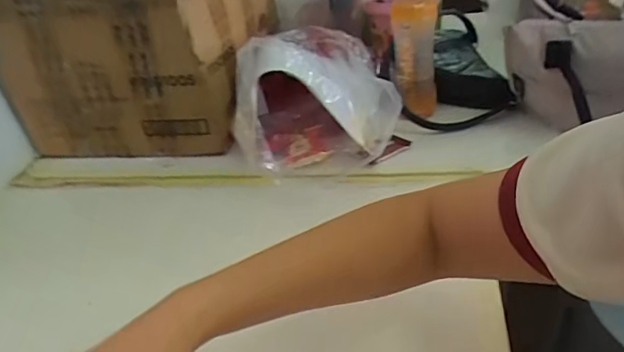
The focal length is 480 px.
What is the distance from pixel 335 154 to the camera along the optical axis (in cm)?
67.3

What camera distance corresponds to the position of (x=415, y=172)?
621 millimetres

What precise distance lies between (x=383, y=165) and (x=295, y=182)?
11.8 cm

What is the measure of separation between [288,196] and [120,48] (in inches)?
11.69

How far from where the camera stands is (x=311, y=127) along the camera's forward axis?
2.306 ft

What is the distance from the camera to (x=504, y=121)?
2.255 feet

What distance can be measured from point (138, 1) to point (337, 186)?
13.39 inches

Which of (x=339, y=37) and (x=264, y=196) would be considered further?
(x=339, y=37)

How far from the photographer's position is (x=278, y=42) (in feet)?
2.337

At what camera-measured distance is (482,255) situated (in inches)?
12.93

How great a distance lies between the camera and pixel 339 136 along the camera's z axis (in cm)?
67.8

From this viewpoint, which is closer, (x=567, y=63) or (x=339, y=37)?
(x=567, y=63)

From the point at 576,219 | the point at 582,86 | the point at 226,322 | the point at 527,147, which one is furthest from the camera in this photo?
the point at 527,147

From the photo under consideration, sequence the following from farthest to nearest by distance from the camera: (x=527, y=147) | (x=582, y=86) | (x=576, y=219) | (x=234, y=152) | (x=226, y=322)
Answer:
1. (x=234, y=152)
2. (x=527, y=147)
3. (x=582, y=86)
4. (x=226, y=322)
5. (x=576, y=219)

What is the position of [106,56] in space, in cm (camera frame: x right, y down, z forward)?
(-27.7, -16.1, 65.1)

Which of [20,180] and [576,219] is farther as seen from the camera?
[20,180]

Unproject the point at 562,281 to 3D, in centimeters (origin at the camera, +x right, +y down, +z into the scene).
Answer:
(14.5, 6.1, 27.8)

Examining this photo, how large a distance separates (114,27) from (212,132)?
0.186 m

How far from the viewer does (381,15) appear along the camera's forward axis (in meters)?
0.843

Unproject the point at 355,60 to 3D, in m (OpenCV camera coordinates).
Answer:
(0.061, -0.162, 0.676)

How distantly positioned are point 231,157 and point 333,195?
0.184 m

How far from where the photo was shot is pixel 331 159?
0.668 m

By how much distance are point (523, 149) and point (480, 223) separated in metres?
0.381
